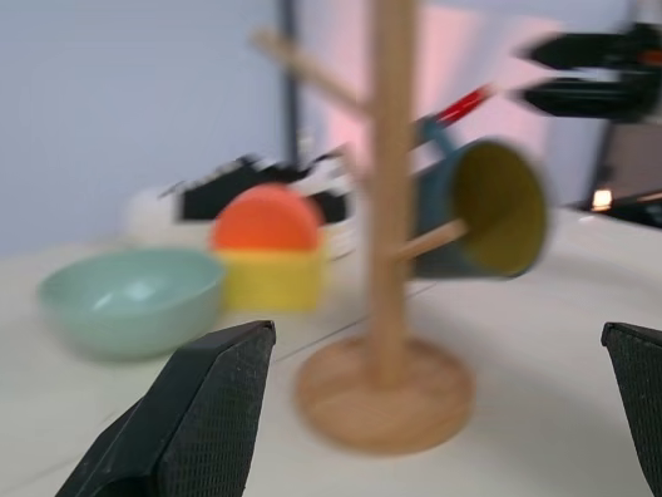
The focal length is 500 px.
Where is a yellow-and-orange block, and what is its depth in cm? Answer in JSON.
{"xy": [266, 235], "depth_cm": 45.6}
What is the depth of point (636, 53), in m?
0.322
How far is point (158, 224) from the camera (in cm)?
57.0
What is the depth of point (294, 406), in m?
0.336
